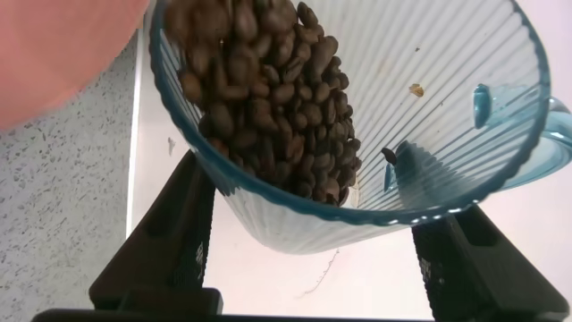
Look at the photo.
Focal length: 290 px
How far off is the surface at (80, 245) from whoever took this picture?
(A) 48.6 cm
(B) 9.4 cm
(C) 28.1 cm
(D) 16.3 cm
(C)
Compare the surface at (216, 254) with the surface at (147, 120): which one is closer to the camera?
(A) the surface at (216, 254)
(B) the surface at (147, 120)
(B)
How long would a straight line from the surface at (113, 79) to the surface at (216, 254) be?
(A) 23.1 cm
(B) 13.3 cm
(A)
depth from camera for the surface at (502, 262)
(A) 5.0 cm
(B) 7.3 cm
(B)
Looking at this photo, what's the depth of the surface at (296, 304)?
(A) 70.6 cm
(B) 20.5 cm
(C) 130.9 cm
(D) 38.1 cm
(D)
